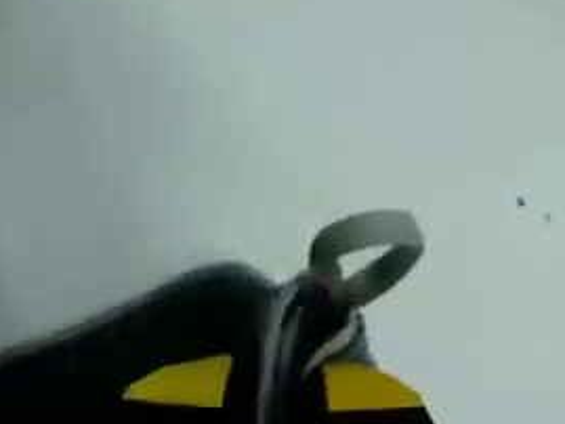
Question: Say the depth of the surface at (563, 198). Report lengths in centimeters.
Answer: I'd say 35.4 cm.

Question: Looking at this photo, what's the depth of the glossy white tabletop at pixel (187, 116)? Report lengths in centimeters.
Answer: Somewhere near 28.8 cm.

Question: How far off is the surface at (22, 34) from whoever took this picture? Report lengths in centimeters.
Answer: Looks like 28.3 cm.

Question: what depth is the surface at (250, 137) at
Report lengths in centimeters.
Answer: 29.3 cm, roughly.

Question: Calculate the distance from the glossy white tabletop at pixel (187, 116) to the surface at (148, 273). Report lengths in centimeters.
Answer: Best guess: 11.3 cm.

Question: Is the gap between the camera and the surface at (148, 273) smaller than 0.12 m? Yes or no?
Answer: No.

